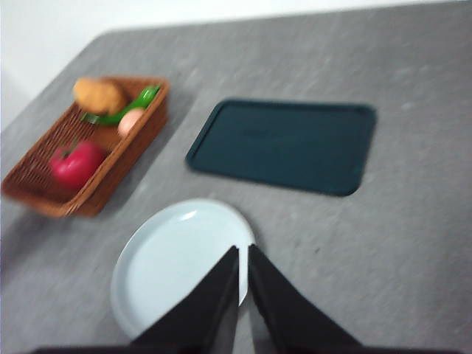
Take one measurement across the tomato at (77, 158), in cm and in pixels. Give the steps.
True size: about 7.8 cm
Edge pixels: (59, 182), (90, 141)
Size in the image = sqrt((90 - 59)^2 + (182 - 141)^2) = 51 px
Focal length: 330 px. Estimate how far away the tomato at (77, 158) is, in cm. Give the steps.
Distance from the camera = focal length * true size / size in the image = 330 * 7.8 / 51 = 50.5 cm
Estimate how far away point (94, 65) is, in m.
0.849
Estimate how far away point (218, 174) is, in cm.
49.4
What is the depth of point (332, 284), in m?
0.358
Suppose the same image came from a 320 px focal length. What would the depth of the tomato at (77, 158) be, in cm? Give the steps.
Distance from the camera = focal length * true size / size in the image = 320 * 7.8 / 51 = 48.9 cm
